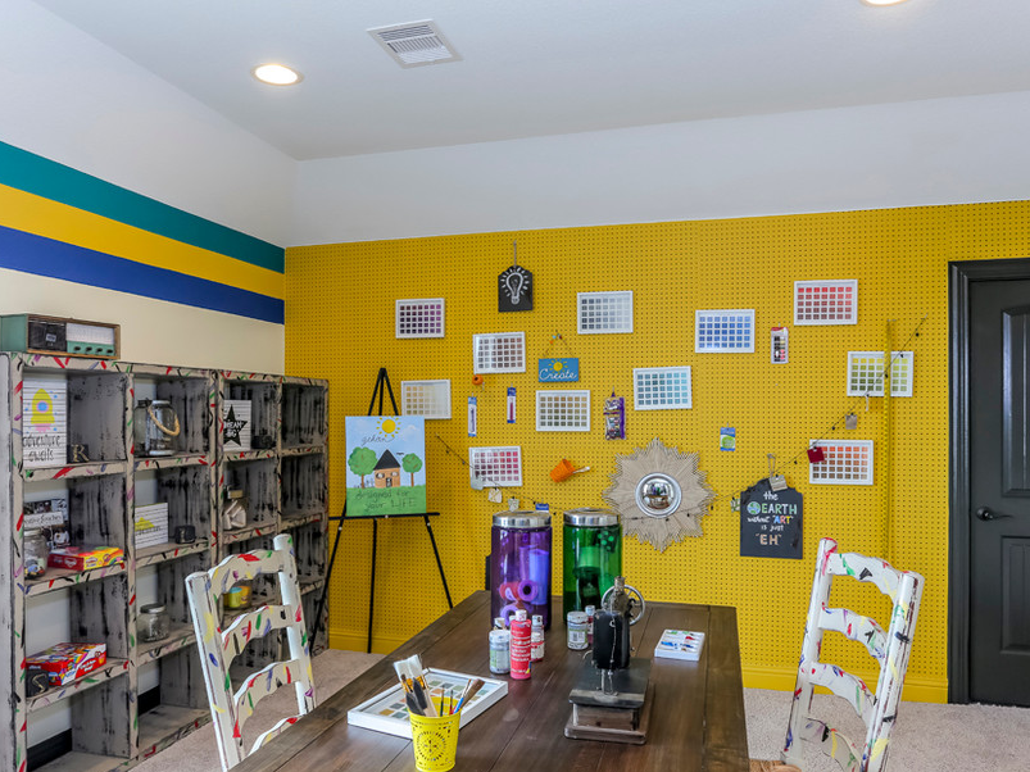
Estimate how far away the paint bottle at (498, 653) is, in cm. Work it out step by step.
Endpoints: (499, 627), (499, 674)
True size ≈ 11.9 cm
Size in the image = 674 − 627 = 47 px
Focal length ≈ 760 px
Depth = focal length × true size / size in the image = 760 × 11.9 / 47 = 192.4 cm
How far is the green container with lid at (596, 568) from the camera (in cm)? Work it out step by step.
Endpoints: (584, 507), (584, 609)
True size ≈ 30.0 cm
Size in the image = 609 − 507 = 102 px
Depth = focal length × true size / size in the image = 760 × 30.0 / 102 = 223.5 cm
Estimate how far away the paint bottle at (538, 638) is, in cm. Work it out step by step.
Endpoints: (538, 614), (538, 661)
True size ≈ 12.5 cm
Size in the image = 661 − 614 = 47 px
Depth = focal length × true size / size in the image = 760 × 12.5 / 47 = 202.1 cm
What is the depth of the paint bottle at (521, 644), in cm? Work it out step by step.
Endpoints: (520, 609), (520, 679)
True size ≈ 17.5 cm
Size in the image = 679 − 609 = 70 px
Depth = focal length × true size / size in the image = 760 × 17.5 / 70 = 190.0 cm
